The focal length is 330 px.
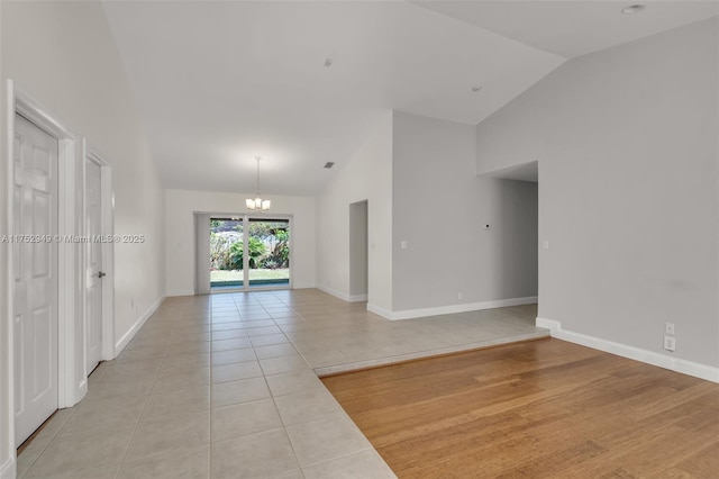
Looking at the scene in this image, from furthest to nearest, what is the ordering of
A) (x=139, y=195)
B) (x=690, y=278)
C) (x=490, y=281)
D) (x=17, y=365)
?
(x=490, y=281)
(x=139, y=195)
(x=690, y=278)
(x=17, y=365)

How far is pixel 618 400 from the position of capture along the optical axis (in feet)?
8.92

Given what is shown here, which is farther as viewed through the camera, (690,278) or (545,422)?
(690,278)

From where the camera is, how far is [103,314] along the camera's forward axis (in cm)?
330

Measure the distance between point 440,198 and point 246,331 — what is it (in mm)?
3591

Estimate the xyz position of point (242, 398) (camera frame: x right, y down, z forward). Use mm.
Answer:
(-918, 1243, 2576)

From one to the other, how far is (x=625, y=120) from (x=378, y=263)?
3650mm

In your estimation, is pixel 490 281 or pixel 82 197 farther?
pixel 490 281

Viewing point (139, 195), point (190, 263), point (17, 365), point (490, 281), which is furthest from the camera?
point (190, 263)

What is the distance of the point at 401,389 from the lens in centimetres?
294

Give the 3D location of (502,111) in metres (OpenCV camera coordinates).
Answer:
(2.25, -2.01, 5.18)

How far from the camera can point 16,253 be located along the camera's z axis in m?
1.86

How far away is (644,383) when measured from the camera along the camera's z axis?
9.97ft

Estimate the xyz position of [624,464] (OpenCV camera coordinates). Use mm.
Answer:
(1548, 1318, 1928)

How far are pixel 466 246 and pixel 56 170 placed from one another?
5222 mm

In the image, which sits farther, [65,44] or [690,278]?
[690,278]

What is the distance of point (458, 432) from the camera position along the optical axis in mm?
2258

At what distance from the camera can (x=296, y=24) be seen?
3.31m

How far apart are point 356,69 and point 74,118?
2.87 metres

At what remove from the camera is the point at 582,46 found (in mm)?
3895

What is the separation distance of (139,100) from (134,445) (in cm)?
416

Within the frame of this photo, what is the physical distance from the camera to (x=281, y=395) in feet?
8.63

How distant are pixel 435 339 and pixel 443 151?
120 inches
